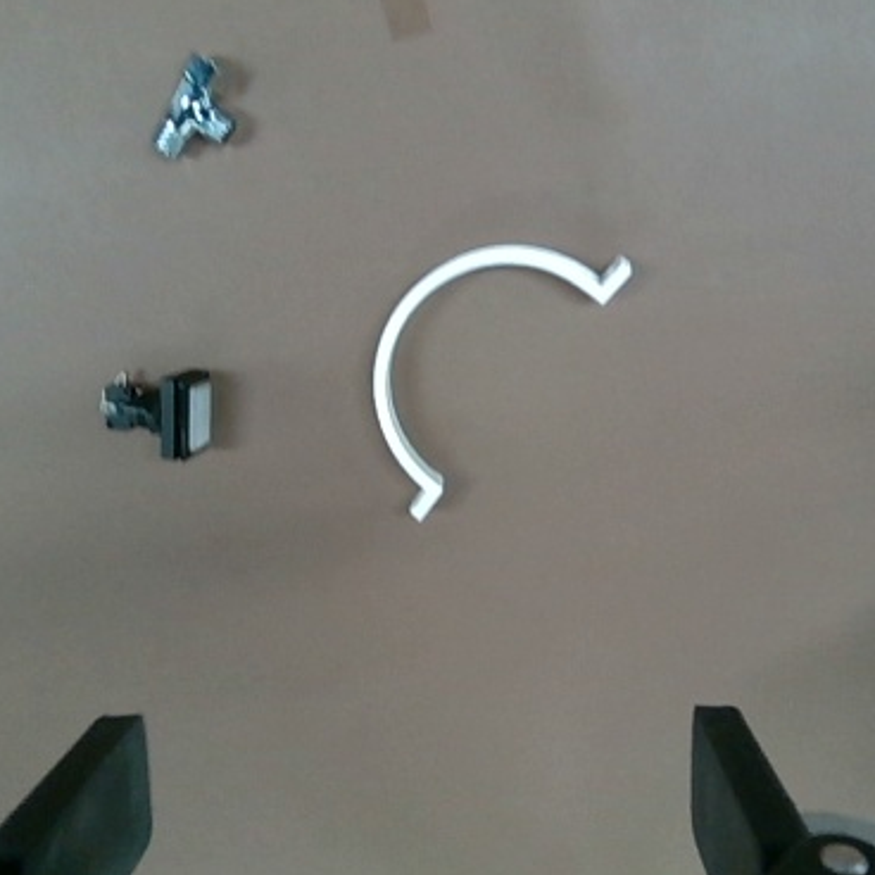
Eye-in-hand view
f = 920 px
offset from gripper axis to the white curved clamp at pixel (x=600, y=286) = Right by 8 cm, then up by 8 cm.
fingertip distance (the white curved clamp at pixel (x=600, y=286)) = 40 cm.
